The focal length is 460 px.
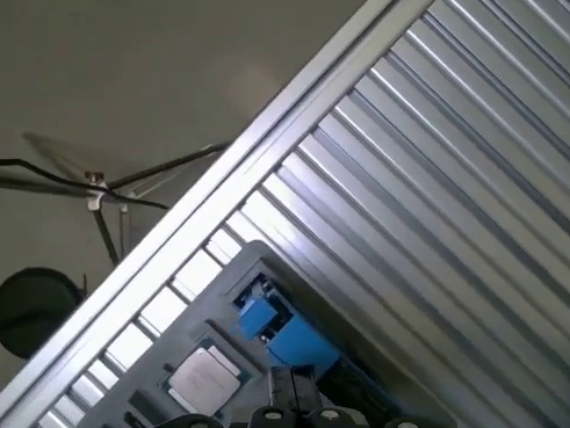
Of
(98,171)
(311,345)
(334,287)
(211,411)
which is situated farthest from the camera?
(98,171)

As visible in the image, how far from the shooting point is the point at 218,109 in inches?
46.06

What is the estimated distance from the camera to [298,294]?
343 millimetres

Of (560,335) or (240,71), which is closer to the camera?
(560,335)

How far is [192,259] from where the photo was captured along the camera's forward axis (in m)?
0.347

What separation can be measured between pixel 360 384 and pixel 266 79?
3.512ft

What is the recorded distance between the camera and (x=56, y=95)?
1153mm

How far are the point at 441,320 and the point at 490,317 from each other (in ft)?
0.122

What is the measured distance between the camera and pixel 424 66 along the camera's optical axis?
367mm

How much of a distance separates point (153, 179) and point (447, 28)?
0.875 metres

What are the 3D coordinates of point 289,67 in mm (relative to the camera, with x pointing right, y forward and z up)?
(10, 1189, 368)

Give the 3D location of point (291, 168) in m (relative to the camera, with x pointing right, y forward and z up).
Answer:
(0.005, 0.356, 0.034)

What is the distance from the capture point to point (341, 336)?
34.4cm

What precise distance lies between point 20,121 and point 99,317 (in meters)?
1.013

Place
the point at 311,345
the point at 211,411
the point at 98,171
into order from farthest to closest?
the point at 98,171, the point at 211,411, the point at 311,345

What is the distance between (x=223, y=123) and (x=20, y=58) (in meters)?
0.554

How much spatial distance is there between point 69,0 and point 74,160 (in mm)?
421

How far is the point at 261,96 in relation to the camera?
1179 mm

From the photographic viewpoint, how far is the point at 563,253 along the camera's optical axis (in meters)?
0.360

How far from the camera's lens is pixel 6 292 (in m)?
1.027

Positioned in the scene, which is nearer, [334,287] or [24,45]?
[334,287]

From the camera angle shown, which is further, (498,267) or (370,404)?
(498,267)

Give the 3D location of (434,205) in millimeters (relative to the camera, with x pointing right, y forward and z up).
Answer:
(114, 359, 6)
